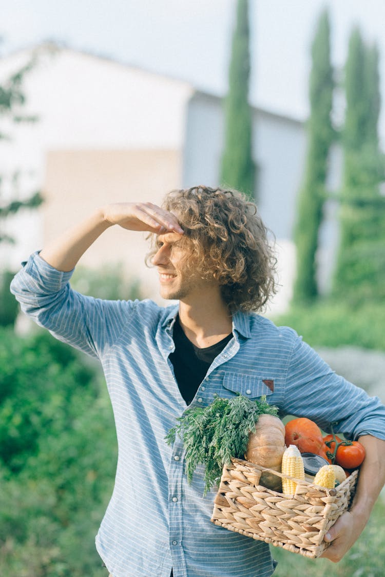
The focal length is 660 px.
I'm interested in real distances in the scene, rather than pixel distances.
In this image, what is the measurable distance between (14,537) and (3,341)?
540 centimetres

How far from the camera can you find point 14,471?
655cm

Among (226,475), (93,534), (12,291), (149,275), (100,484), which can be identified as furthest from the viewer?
(149,275)

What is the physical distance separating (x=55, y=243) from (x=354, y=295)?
1543 cm

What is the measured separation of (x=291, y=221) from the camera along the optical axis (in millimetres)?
20562

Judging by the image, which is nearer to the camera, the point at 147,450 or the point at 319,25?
the point at 147,450

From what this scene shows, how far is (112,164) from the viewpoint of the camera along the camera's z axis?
1781 cm

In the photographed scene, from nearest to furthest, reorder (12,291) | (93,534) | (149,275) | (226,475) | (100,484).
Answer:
(226,475) < (12,291) < (93,534) < (100,484) < (149,275)

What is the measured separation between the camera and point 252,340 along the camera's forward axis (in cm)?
246

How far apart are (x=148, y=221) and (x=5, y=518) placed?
3.63 meters

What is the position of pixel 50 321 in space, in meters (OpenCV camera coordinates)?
(-0.53, 0.12, 2.47)

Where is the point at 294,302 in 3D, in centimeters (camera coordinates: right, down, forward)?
(278, 38, 1811)

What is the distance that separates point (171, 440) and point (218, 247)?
2.48 feet

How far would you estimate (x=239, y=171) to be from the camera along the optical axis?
17.5m

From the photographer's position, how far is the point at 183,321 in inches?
102

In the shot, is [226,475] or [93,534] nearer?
[226,475]

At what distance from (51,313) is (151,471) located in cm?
68

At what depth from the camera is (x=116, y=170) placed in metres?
17.8

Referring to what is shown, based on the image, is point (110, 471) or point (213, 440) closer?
point (213, 440)

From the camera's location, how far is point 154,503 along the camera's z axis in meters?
2.27

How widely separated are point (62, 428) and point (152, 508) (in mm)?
5141

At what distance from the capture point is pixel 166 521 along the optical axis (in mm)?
2236

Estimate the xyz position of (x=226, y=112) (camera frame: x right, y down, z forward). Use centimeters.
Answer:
(89, -469, 1761)
